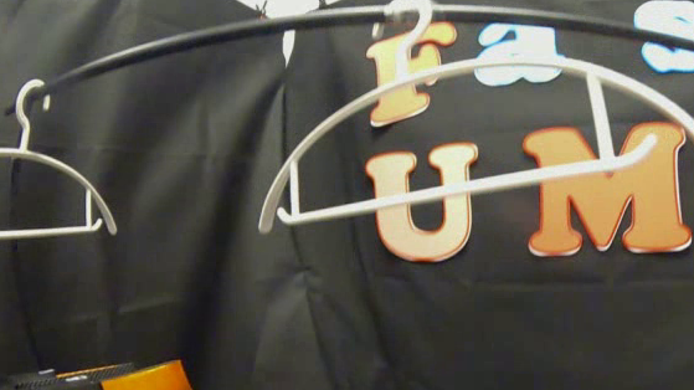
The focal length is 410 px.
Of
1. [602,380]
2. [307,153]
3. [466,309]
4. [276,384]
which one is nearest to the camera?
[602,380]

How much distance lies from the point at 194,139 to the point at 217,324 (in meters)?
0.596

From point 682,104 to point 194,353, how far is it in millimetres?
1433

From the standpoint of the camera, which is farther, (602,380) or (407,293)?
(407,293)

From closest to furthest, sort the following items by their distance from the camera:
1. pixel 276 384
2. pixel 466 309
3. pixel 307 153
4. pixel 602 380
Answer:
pixel 602 380 → pixel 466 309 → pixel 276 384 → pixel 307 153

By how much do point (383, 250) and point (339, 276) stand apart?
0.551ft

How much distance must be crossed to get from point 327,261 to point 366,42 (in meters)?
0.816

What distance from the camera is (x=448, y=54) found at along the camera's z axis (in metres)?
1.076

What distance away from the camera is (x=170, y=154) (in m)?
1.070

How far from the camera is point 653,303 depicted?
0.612m

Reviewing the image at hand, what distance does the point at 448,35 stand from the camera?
1.088 meters

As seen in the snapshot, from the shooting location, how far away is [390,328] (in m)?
1.035

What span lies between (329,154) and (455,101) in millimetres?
440

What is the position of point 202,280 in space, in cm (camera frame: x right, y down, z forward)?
(-42.2, 25.1, 105.3)

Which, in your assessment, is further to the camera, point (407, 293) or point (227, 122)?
point (227, 122)

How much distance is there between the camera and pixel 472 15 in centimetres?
31.3

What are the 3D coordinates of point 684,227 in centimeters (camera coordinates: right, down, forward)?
(68.5, 6.4, 59.7)

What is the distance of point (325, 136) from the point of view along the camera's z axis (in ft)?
4.204

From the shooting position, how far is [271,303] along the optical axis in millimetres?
1152

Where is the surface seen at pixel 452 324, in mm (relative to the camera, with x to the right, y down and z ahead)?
(250, 366, 910)

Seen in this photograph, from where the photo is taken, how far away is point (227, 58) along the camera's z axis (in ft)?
4.069

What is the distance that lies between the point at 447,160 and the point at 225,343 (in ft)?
2.788
